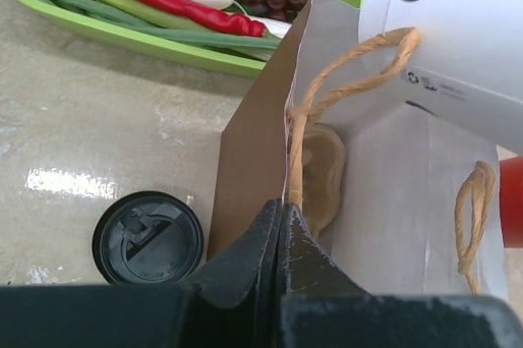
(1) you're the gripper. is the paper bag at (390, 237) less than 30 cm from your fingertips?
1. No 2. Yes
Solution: 2
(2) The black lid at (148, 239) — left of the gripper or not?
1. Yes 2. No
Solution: 1
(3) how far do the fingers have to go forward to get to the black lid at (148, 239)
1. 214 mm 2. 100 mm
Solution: 2
